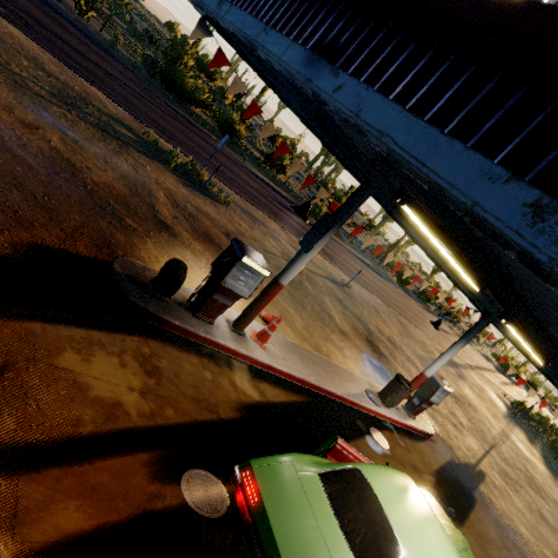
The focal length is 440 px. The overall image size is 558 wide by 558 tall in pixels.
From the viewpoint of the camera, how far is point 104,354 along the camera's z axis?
6.12 meters

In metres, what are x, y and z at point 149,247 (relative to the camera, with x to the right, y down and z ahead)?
(-2.60, -0.58, 9.73)

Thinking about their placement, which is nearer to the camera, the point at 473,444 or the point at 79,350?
the point at 79,350

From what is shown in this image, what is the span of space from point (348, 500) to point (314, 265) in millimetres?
15223

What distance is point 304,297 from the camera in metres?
15.1

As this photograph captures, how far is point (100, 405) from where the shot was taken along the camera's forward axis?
5.38 meters

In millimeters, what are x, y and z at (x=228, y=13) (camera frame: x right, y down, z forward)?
(-468, -2687, 5018)

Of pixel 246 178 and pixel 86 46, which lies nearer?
pixel 86 46

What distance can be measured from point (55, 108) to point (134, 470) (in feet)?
33.3

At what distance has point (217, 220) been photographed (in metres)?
14.6

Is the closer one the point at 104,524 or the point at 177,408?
the point at 104,524

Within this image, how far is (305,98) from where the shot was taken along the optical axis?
6.89m

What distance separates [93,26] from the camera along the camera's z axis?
82.7 feet

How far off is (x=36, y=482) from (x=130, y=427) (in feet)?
4.38

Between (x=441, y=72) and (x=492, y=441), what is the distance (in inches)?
847

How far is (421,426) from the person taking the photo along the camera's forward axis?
43.2 feet

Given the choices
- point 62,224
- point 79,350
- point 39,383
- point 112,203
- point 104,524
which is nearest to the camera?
point 104,524

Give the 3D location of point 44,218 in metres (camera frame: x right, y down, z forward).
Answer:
(-3.73, -0.91, 7.90)

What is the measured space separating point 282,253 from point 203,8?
11509 mm

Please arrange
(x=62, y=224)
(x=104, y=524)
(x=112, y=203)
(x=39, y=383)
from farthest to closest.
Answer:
(x=112, y=203)
(x=62, y=224)
(x=39, y=383)
(x=104, y=524)

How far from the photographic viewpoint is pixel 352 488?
4995mm

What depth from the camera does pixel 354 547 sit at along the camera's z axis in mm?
4373

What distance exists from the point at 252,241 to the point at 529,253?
14.3 m
